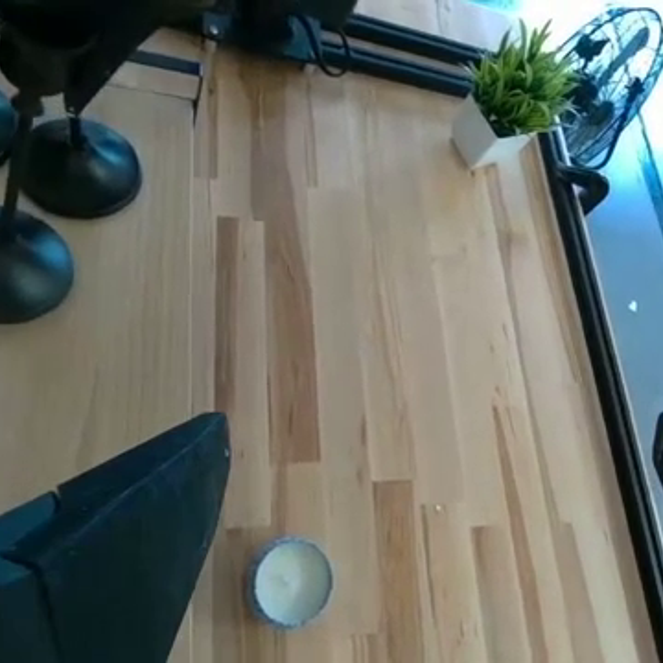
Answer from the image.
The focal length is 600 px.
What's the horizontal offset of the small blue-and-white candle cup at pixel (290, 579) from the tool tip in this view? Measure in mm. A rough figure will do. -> left by 91 millimeters
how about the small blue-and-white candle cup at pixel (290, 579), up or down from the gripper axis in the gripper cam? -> down
